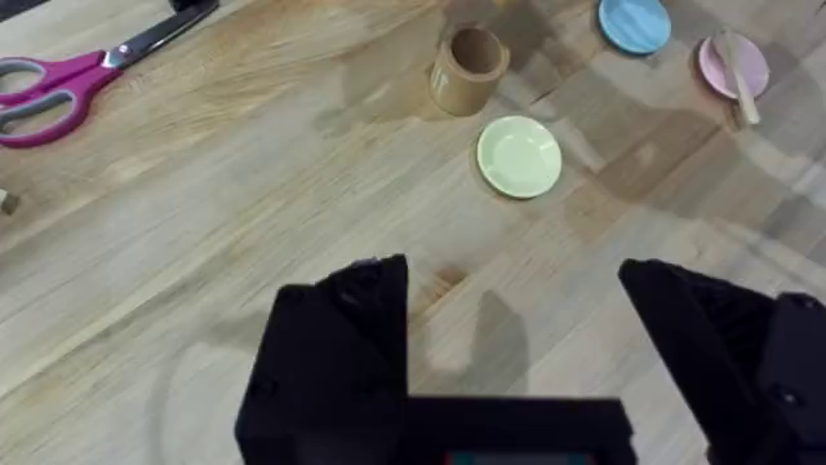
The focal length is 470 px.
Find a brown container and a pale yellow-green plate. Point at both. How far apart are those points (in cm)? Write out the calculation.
Brown container: at (471, 63), depth ≈ 41.8 cm
Pale yellow-green plate: at (518, 147), depth ≈ 43.4 cm
Offset across the image ≈ 8.5 cm
Depth offset = 43.4 − 41.8 = 1.6 cm
Total distance = √(offset across the image² + depth offset²) = √(8.5² + 1.6²) = 8.6 cm
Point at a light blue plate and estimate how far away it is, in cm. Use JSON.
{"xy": [635, 21], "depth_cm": 49.1}
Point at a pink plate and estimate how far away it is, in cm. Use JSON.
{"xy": [753, 60], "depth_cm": 49.7}
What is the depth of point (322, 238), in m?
0.39
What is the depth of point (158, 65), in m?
0.40
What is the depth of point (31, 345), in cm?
33.6
